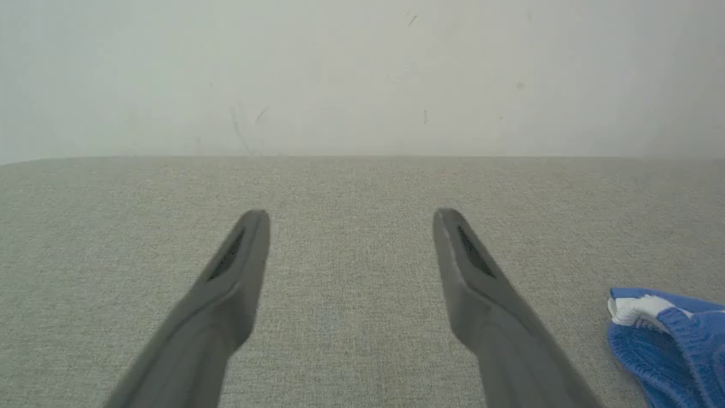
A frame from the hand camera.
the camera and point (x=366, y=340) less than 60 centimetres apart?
yep
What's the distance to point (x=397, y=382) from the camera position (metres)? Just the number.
0.220
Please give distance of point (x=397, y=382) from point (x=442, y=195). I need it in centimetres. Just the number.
18.8
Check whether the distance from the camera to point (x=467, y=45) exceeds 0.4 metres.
yep
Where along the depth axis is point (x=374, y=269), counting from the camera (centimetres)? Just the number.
28.5
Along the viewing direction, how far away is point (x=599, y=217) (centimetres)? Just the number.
34.5
